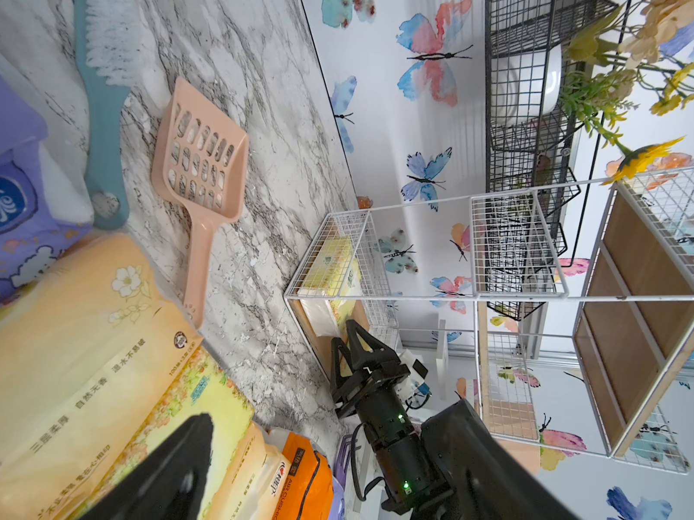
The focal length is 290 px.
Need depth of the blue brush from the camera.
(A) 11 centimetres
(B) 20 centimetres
B
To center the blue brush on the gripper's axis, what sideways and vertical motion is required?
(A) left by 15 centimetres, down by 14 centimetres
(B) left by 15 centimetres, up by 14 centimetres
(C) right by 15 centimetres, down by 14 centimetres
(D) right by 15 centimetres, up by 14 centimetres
B
